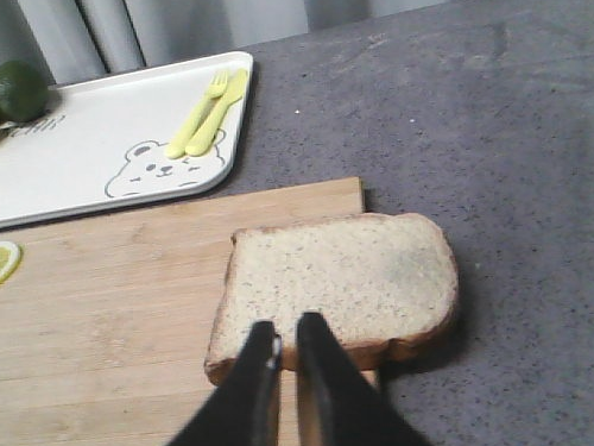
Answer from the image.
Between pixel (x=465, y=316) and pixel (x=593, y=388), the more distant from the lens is pixel (x=465, y=316).
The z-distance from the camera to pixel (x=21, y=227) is 514mm.
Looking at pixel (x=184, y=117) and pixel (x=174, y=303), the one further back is pixel (x=184, y=117).
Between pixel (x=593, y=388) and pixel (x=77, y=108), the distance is 596mm.
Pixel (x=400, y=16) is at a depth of 680mm.
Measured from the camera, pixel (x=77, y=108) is 678mm away.
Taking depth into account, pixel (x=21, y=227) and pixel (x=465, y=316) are 385mm apart.
